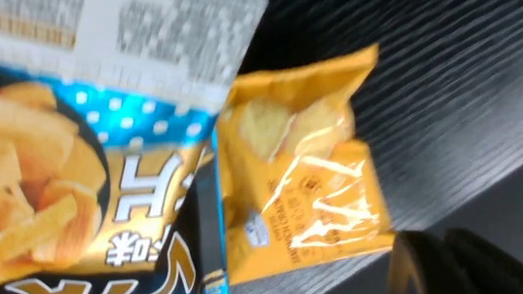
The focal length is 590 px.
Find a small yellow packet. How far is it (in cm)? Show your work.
Pixel: (303, 201)
Edge pixels: (294, 69), (312, 265)
Apparent size = √((312 - 294)² + (265 - 69)²) = 197 px
Real size ≈ 7.2 cm
Depth = focal length · real size / apparent size = 590 · 7.2 / 197 = 21.6 cm
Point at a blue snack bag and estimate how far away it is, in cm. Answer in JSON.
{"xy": [73, 50], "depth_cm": 16.8}
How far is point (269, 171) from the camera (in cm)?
20.4
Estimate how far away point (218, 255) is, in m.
0.228
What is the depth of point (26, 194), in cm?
17.3
